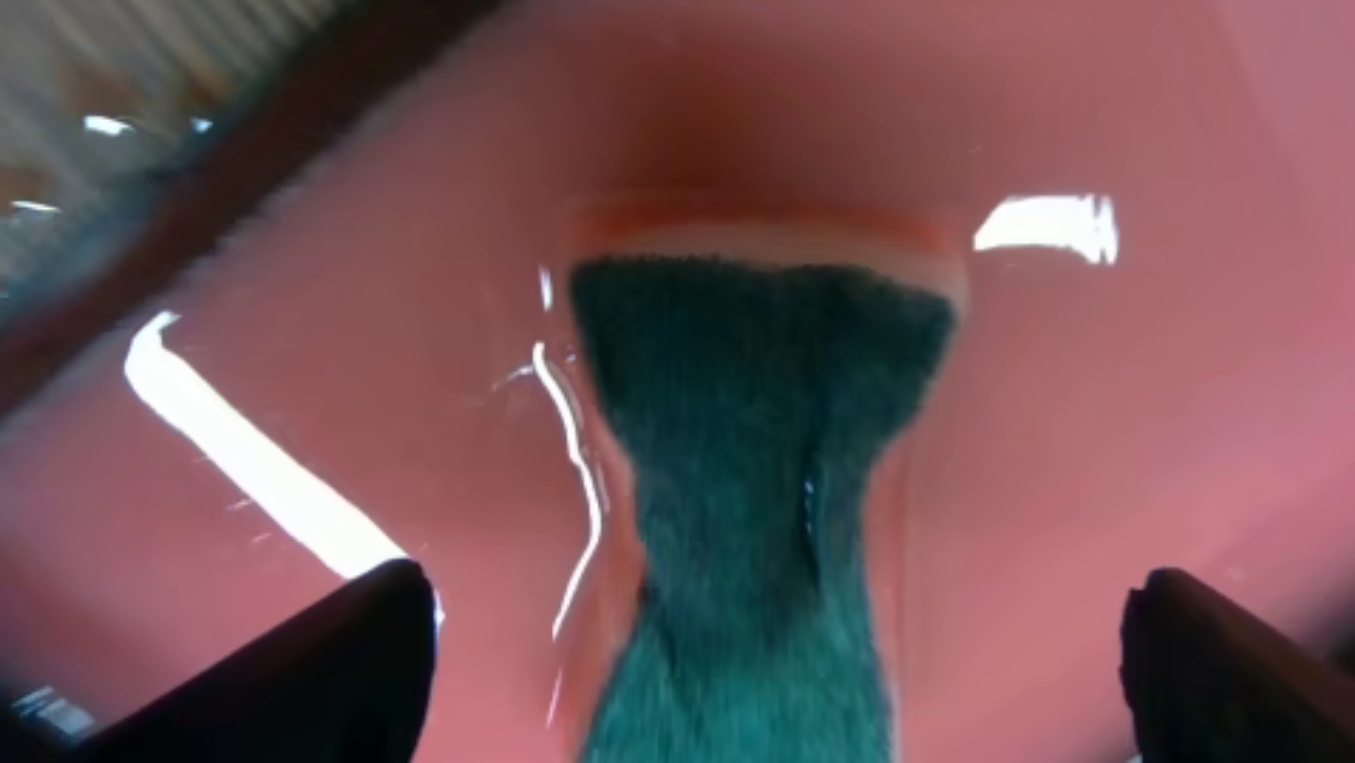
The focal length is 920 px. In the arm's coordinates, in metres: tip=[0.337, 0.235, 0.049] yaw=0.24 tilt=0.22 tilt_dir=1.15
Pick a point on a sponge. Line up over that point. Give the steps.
Sponge: at (763, 361)
Spot straight below the gripper: (751, 509)
Gap right in the picture ≈ 0.001 m
Gap up in the picture ≈ 0.018 m
Picture right, in the arm's axes = (cos(yaw), sin(yaw)) = (cos(0.24), sin(0.24)) = (0.971, 0.238)
Picture up, in the arm's axes = (-sin(yaw), cos(yaw)) = (-0.238, 0.971)
Move = gap right * picture right + gap up * picture up = 0.001 * (0.971, 0.238) + 0.018 * (-0.238, 0.971) = (-0.003, 0.018) m
New position = tip + move = (0.337, 0.235) + (-0.003, 0.018) = (0.334, 0.253) m
Length of the move = sqrt((-0.003)^2 + 0.018^2) = 0.018 m
Lined up before the move (within 0.02 m)? 0.018 < 0.02, so yes
